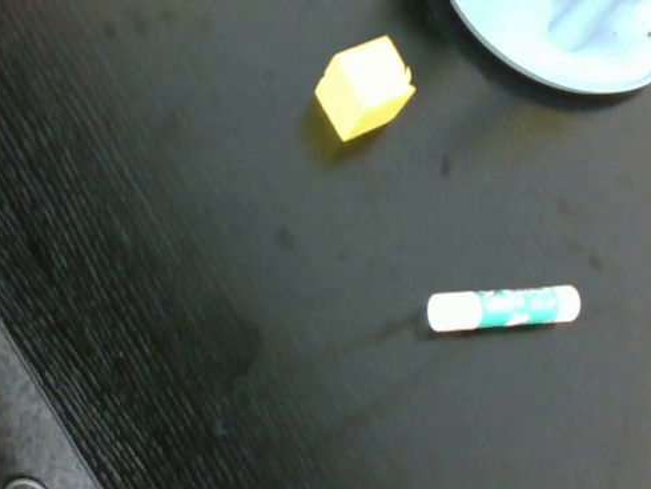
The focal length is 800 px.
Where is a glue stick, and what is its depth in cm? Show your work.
Pixel: (503, 308)
Endpoints: (502, 289), (505, 326)
Apparent size = √((505 − 502)² + (326 − 289)²) = 37 px
True size ≈ 2.1 cm
Depth = focal length × true size ÷ apparent size = 800 × 2.1 ÷ 37 = 45.4 cm
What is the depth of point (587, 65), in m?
0.53
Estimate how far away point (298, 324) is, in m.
0.42
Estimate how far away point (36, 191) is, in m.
0.41
